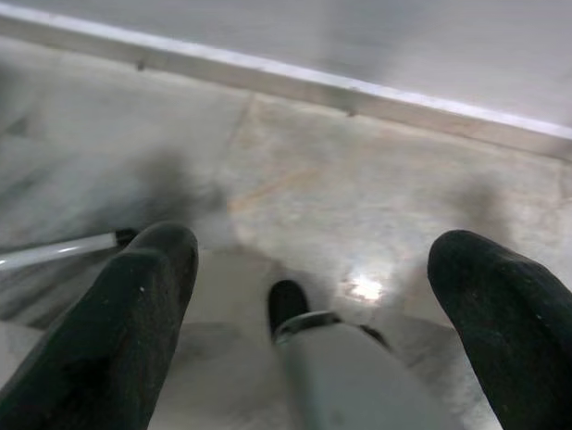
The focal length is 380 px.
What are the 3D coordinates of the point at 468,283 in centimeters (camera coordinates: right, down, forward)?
(4.1, 1.5, 8.4)

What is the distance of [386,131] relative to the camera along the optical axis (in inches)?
26.52

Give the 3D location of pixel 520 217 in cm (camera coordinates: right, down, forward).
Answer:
(41.5, 0.4, 65.6)

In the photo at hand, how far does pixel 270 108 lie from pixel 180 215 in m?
0.25

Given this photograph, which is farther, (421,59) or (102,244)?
(102,244)

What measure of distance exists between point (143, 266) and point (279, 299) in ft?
1.86

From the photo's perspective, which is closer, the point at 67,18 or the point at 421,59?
the point at 421,59

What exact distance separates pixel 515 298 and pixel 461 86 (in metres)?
0.55

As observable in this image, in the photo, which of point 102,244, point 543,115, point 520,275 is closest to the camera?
point 520,275

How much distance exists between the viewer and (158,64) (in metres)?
0.68

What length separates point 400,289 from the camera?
2.123 ft

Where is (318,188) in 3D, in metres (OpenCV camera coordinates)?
(0.058, -0.046, 0.666)

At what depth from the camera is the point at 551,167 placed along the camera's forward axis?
0.66m

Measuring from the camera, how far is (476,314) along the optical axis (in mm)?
81

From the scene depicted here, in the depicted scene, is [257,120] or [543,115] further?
[257,120]

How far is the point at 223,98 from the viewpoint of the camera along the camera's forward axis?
686 mm

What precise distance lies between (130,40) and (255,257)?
0.42 m

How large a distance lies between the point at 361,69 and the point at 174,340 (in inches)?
21.53

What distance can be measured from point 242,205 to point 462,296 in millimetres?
592

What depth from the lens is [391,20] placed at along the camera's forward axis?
433mm

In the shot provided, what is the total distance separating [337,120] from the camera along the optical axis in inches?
26.66

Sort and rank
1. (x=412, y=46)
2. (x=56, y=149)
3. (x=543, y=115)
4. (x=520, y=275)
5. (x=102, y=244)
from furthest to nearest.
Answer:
(x=56, y=149)
(x=102, y=244)
(x=543, y=115)
(x=412, y=46)
(x=520, y=275)

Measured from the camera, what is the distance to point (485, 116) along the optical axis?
58.5cm
